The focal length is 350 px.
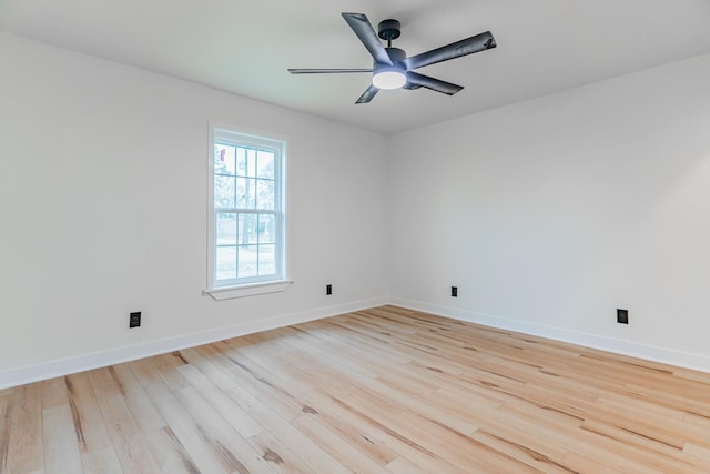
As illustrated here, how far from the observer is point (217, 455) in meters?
1.63

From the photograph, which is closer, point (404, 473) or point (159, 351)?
point (404, 473)

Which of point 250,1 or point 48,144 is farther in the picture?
point 48,144

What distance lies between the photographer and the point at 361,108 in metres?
3.81

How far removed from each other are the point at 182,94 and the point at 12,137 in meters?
1.23

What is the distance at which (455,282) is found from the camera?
4180 millimetres

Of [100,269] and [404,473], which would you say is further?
[100,269]

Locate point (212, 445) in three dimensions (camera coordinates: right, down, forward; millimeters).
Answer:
(-699, 1023, 1707)

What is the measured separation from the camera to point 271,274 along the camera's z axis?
3832 mm

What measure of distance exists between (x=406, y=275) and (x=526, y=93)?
2535 mm

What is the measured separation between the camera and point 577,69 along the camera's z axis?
9.38ft

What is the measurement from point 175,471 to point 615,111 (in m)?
4.02

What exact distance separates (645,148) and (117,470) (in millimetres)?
4124

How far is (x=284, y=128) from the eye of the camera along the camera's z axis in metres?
3.83

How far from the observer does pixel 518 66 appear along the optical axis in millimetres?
2809

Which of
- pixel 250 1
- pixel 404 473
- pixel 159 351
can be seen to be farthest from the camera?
pixel 159 351

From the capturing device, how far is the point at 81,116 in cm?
264

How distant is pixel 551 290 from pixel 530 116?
1.77m

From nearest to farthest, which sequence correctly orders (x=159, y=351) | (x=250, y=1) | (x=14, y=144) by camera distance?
(x=250, y=1)
(x=14, y=144)
(x=159, y=351)

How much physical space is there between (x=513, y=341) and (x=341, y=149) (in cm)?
291

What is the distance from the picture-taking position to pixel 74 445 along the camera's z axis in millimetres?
1709

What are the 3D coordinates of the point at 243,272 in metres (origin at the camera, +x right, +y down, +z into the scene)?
(-1.16, 0.37, 3.61)

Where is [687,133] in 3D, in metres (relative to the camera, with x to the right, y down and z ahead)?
(2.59, -0.81, 2.72)
